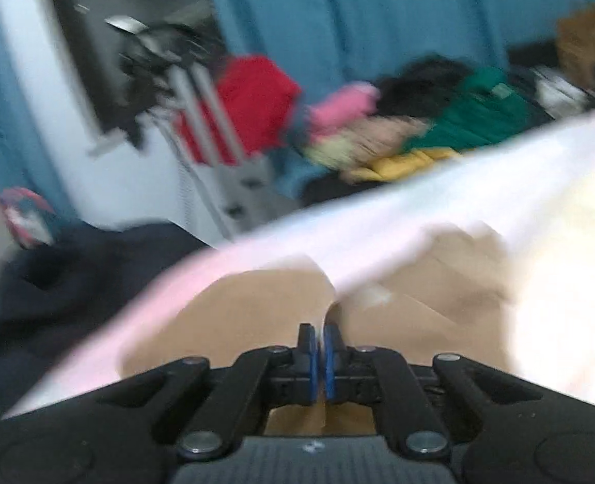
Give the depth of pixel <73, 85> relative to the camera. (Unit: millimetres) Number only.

1391

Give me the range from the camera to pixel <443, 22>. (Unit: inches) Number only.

46.1

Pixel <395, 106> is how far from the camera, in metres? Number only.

1.065

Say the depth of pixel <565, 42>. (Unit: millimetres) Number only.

1000

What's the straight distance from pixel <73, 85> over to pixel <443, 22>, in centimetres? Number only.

154.9

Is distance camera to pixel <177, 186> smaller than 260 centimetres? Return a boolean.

True

